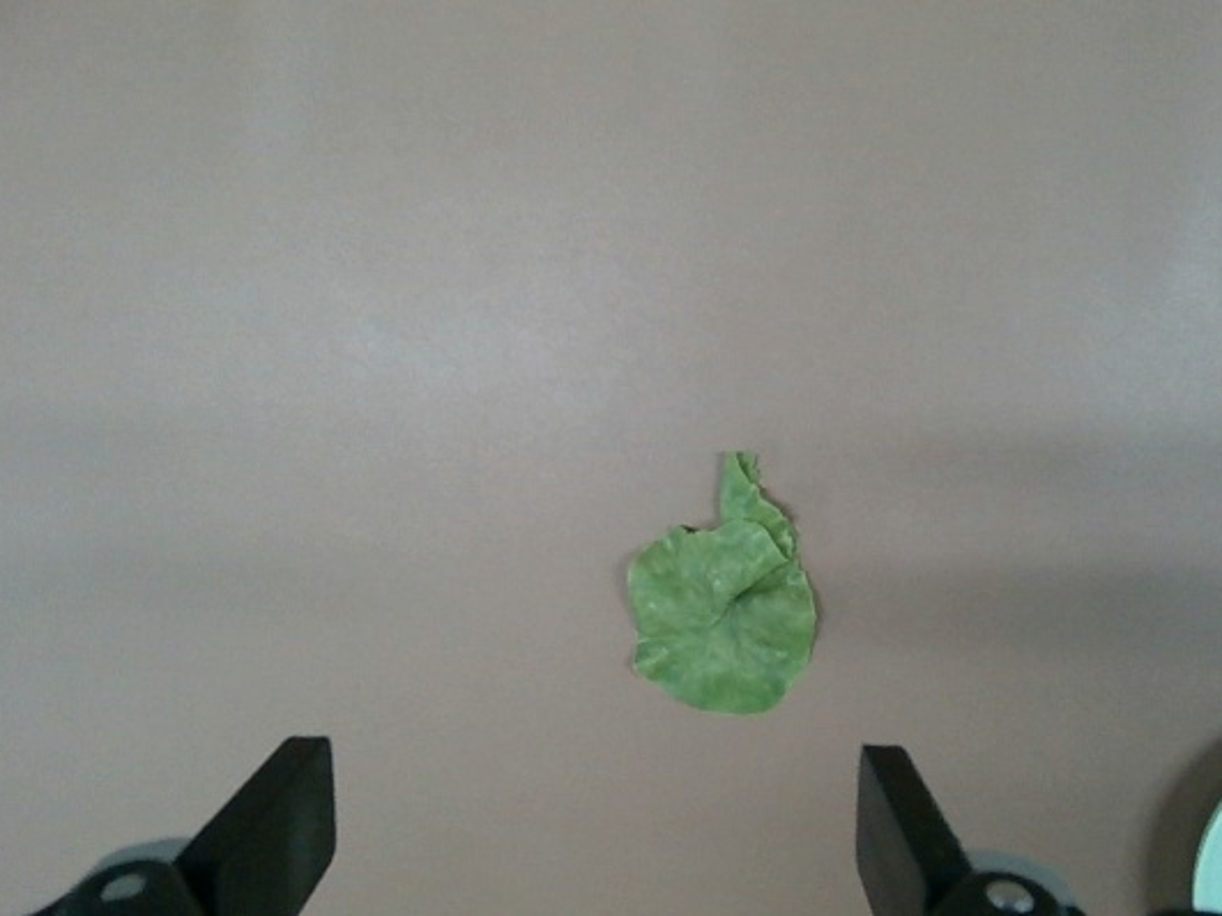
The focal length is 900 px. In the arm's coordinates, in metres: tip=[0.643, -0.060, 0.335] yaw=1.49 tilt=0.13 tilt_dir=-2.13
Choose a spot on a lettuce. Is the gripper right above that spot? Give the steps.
Lettuce: pixel (721, 615)
Where the gripper would land: (703, 547)
Error right in the picture: about 0.008 m
Error up in the picture: about -0.038 m
Picture right, in the arm's axes = (cos(yaw), sin(yaw)) = (cos(1.49), sin(1.49)) = (0.081, 0.997)
Picture up, in the arm's axes = (-sin(yaw), cos(yaw)) = (-0.997, 0.081)
Move = error right * picture right + error up * picture up = 0.008 * (0.081, 0.997) + (-0.038) * (-0.997, 0.081) = (0.039, 0.005) m
Target = tip + move = (0.643, -0.060) + (0.039, 0.005) = (0.682, -0.055) m
Length of the move = sqrt(0.039^2 + 0.005^2) = 0.039 m
Lined up (within 0.02 m)? 0.039 >= 0.02, so no
